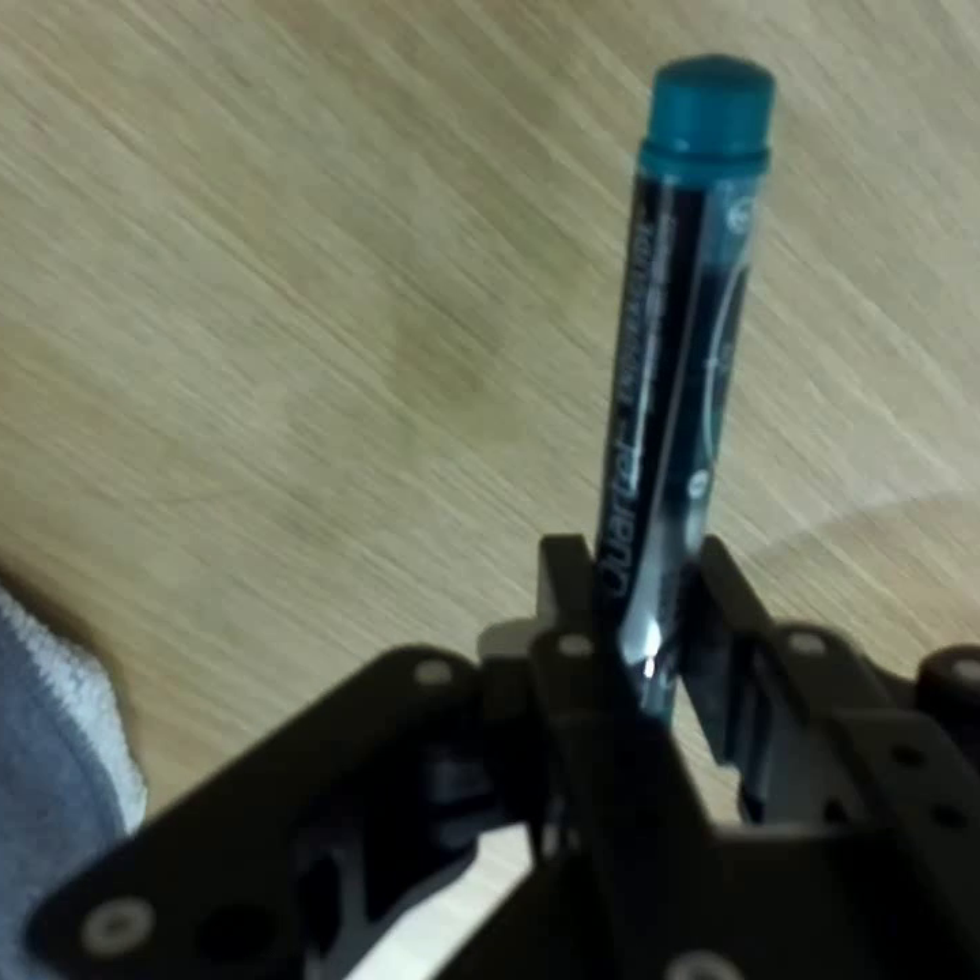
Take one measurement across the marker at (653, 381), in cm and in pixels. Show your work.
Actual span ≈ 1.5 cm
Endpoints: (614, 375), (727, 394)
Span in the image = sqrt((727 - 614)^2 + (394 - 375)^2) = 115 px
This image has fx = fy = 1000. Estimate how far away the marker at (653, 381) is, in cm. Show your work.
Distance = focal length * actual span / span in the image = 1000 * 1.5 / 115 = 13.0 cm
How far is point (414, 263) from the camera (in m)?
0.180
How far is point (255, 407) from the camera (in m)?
0.198
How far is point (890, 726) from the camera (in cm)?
10.2
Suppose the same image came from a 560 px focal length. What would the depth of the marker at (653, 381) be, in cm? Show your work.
Distance = focal length * actual span / span in the image = 560 * 1.5 / 115 = 7.3 cm
